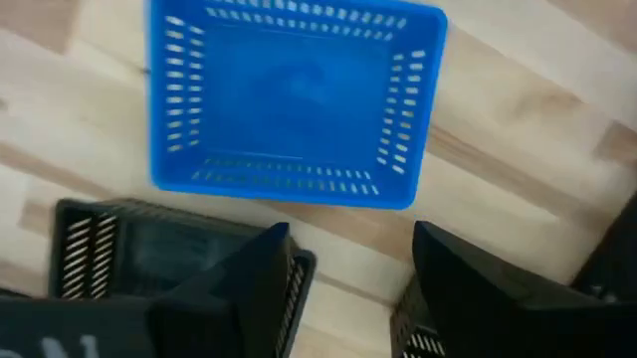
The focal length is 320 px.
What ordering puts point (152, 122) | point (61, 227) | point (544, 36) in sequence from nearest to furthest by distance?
point (152, 122) < point (61, 227) < point (544, 36)

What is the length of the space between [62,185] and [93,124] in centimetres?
5.2

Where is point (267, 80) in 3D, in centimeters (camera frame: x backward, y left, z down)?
(-22.5, 3.8, -7.1)

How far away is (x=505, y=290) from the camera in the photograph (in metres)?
0.062

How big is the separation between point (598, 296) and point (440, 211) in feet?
0.526

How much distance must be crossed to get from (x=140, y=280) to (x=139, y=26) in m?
0.188

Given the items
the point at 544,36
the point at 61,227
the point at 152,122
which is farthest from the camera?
the point at 544,36

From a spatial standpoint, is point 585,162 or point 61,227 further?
point 585,162

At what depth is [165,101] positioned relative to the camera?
0.581 feet

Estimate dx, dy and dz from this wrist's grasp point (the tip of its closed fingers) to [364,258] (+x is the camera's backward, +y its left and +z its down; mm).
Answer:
(-159, -25, 45)

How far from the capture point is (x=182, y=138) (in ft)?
0.679

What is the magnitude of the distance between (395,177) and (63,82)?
0.235 metres

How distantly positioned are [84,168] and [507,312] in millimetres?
270

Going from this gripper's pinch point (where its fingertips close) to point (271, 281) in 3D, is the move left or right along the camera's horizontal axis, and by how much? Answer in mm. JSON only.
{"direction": "left", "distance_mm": 23}

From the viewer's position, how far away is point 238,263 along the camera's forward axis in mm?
74

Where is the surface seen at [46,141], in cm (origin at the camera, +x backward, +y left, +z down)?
(-22.4, 19.4, -2.8)

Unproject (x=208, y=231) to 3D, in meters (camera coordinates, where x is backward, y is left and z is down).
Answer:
(-0.233, 0.082, 0.036)

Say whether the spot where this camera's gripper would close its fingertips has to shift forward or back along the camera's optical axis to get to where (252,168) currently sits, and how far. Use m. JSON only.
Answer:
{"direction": "forward", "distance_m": 0.112}

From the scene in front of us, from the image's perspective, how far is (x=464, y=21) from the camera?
0.230 meters

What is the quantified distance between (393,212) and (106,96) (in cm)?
22.7

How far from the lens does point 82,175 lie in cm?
23.1

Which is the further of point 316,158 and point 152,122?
point 316,158

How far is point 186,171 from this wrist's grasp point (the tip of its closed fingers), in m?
0.132

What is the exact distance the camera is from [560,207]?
273 millimetres

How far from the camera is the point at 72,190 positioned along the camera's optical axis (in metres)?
0.233

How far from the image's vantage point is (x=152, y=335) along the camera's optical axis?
3.4 centimetres
